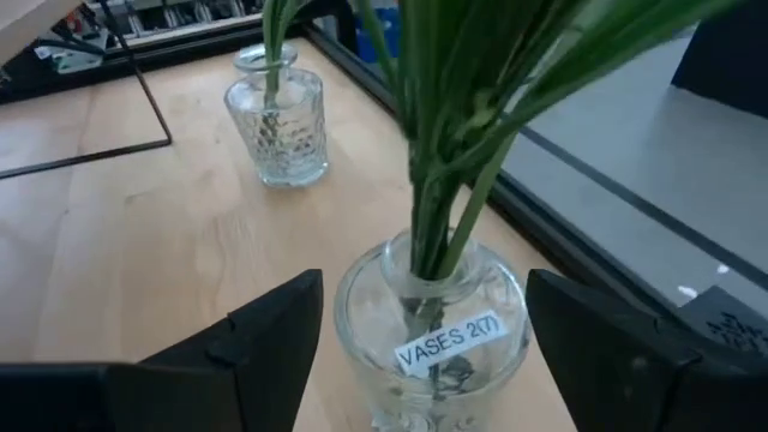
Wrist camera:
Input: With 480 mm more along my pointing direction, would I still be short of the vase at 279,115? Reply YES or NO.
Output: NO
Input: Along the gripper's own up/down axis, how far is the vase at 279,115 from the gripper's pointing line (millimetres)?
Output: Up 25 mm
Input: how much to nudge the hand left or right for the vase at 279,115
Answer in millimetres.
Output: Left 90 mm
